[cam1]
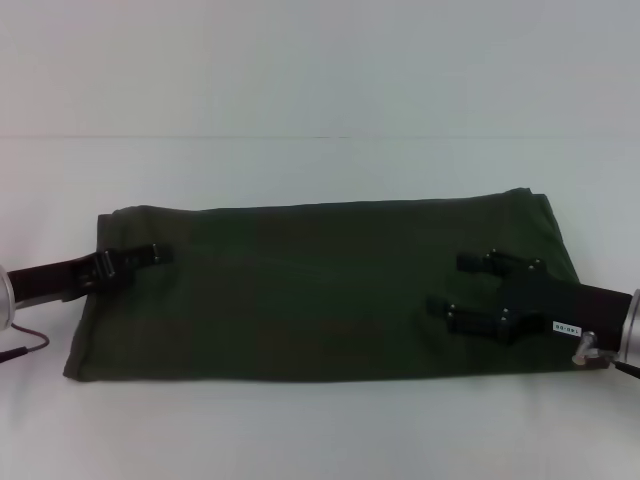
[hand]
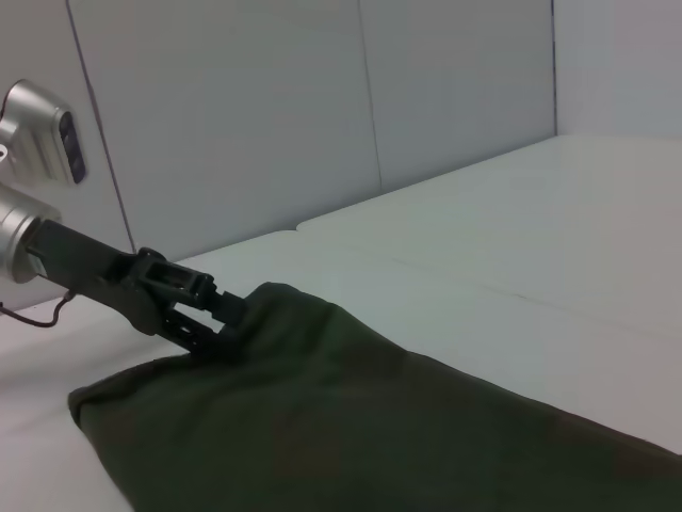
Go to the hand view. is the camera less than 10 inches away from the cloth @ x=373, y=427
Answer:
Nope
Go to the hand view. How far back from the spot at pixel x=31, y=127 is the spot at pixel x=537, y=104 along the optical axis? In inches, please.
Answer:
24.0
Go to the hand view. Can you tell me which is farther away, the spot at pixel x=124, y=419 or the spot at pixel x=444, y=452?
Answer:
spot at pixel x=124, y=419
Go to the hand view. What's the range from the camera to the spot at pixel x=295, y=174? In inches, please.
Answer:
35.9
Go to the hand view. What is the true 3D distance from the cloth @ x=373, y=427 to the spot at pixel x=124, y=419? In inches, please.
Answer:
7.1
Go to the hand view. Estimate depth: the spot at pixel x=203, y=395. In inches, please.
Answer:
18.7
